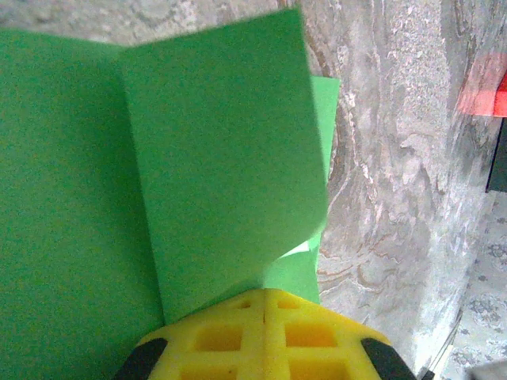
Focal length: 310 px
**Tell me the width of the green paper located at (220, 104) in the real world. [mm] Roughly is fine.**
39 millimeters

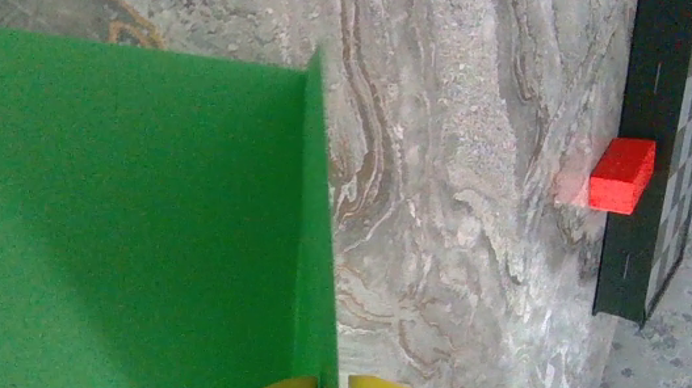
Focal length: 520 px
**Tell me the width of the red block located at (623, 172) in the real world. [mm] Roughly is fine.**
38 millimeters

